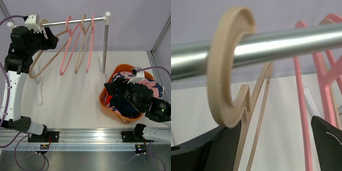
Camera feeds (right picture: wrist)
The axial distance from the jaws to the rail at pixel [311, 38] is 2.4 cm.
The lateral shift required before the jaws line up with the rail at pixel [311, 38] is 2.5 cm right.
